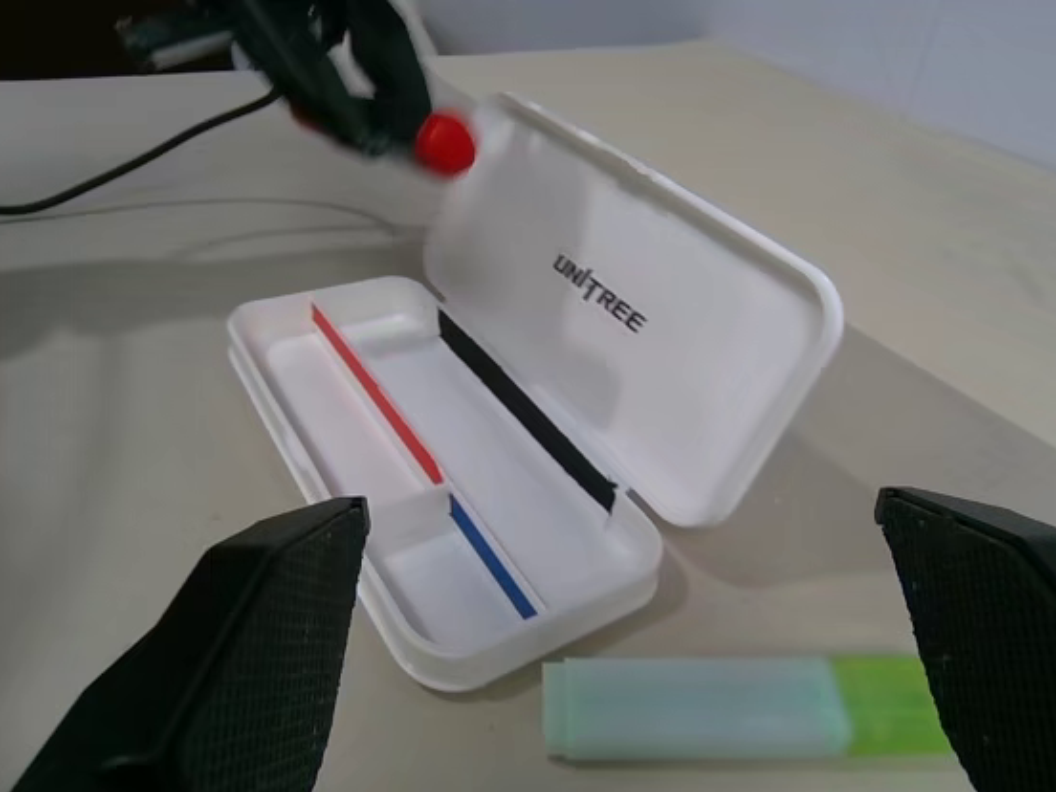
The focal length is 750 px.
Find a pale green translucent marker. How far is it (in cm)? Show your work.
Location: (791, 706)
Edges: (745, 660), (747, 757)
Span in the image = √((747 - 745)² + (757 - 660)²) = 97 px
Physical span ≈ 2.4 cm
Depth = focal length × physical span / span in the image = 750 × 2.4 / 97 = 18.6 cm
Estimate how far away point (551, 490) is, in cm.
26.1
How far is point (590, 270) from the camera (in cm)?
26.6
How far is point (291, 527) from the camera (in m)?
0.084
